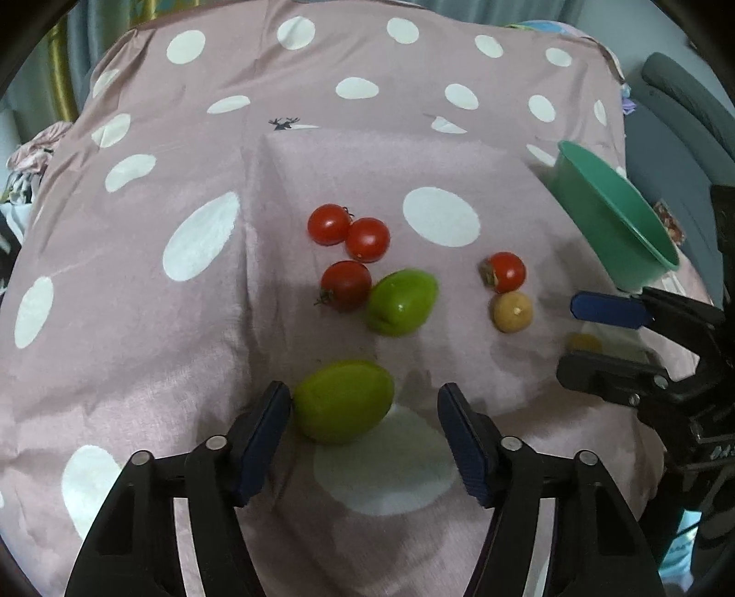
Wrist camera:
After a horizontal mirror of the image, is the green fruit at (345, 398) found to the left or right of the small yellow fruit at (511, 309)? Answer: right
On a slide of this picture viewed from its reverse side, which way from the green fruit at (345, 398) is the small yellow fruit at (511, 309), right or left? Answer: left
